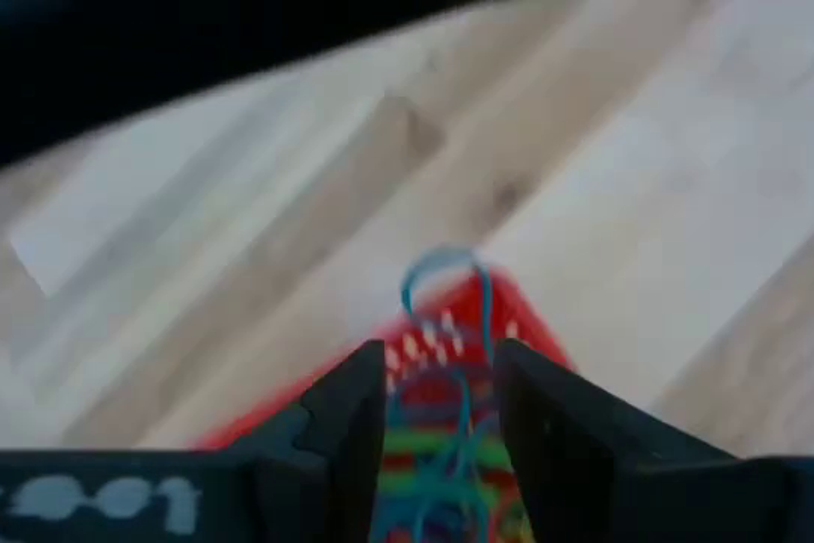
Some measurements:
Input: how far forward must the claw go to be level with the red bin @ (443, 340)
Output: 75 millimeters.
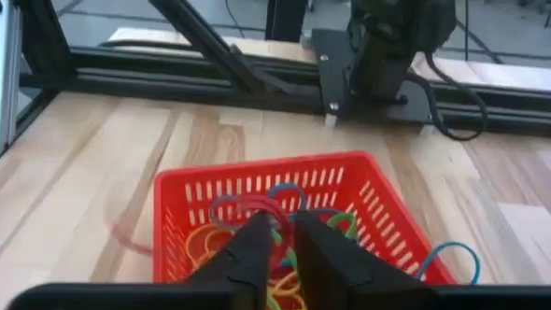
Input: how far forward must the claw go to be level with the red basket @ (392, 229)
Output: 73 millimeters.
